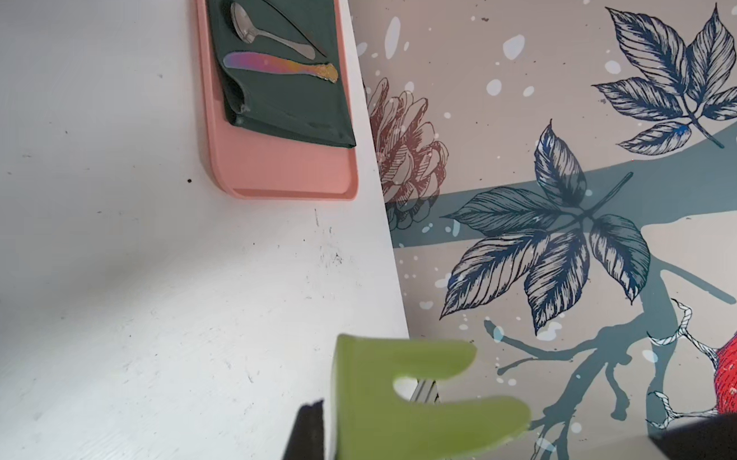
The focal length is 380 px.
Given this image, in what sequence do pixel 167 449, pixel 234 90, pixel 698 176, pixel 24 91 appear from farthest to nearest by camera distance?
pixel 698 176, pixel 234 90, pixel 167 449, pixel 24 91

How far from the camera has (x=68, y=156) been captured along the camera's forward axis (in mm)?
218

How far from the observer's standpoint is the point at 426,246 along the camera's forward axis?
29.32 inches

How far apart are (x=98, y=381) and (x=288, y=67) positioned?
0.343 m

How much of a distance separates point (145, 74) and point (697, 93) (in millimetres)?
663

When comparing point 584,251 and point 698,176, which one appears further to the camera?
point 584,251

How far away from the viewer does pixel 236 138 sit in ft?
1.137

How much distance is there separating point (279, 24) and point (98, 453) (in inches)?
16.11

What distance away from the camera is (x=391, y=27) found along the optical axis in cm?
66.9

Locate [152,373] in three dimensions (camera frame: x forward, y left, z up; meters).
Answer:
(0.259, 0.154, -0.095)

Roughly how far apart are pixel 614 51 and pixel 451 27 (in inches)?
9.28

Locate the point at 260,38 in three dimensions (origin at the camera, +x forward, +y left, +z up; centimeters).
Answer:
(38.7, 11.8, 19.5)

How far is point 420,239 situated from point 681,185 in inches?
15.26

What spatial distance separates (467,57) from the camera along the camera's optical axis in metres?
0.633

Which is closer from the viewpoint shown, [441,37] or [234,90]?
[234,90]

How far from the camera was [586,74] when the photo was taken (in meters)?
0.577

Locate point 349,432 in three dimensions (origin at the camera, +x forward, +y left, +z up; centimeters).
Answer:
(8.3, 0.5, -4.0)

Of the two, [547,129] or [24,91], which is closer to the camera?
[24,91]

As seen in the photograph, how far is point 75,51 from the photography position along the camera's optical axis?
226 millimetres

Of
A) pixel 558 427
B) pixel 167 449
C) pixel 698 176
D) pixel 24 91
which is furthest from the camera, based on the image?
pixel 558 427

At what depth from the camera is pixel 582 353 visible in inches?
26.71

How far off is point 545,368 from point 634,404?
12.8 cm

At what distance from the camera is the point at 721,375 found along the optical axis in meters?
0.609
